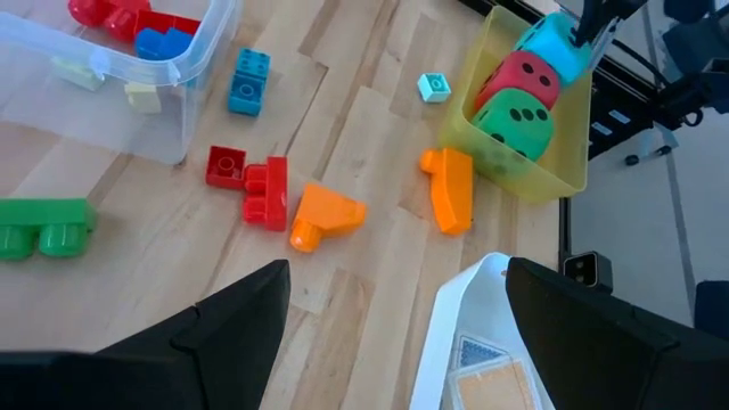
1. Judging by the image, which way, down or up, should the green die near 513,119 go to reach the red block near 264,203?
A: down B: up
A
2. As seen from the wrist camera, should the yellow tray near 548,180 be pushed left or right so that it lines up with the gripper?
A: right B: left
B
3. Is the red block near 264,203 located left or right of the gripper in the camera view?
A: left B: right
A
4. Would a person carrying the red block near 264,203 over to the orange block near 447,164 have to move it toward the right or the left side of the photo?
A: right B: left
A
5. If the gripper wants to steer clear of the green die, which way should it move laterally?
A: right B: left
B
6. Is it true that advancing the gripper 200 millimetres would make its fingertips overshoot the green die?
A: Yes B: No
B
